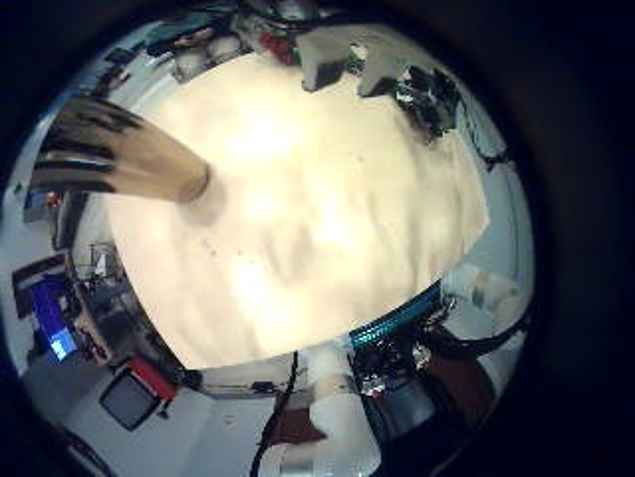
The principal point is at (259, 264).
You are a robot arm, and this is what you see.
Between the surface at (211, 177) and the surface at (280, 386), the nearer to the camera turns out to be the surface at (211, 177).
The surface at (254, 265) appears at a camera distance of 28 cm.
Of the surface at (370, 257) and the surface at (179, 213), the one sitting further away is the surface at (179, 213).
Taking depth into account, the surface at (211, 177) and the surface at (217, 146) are 7 cm apart.
